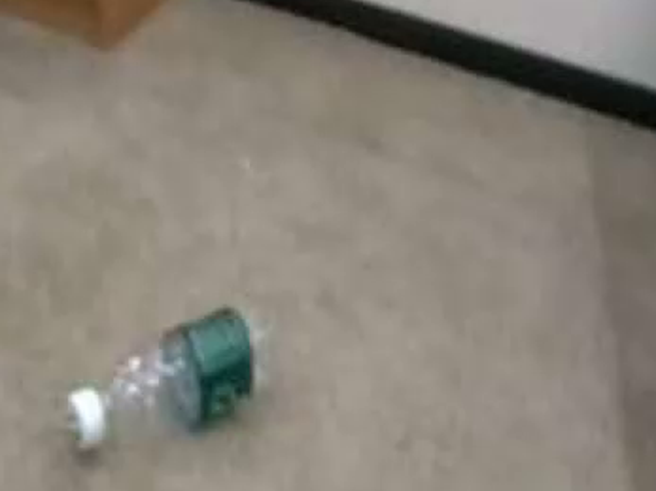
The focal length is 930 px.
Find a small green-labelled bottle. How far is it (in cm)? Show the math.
Position in the image: (208, 363)
Edges: (70, 429), (263, 346)
Apparent size = sqrt((263 - 70)^2 + (429 - 346)^2) = 210 px
Real size ≈ 16.5 cm
Depth = focal length * real size / apparent size = 930 * 16.5 / 210 = 73.1 cm
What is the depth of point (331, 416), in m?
0.792
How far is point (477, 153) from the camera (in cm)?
126.0
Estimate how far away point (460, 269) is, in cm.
101.9
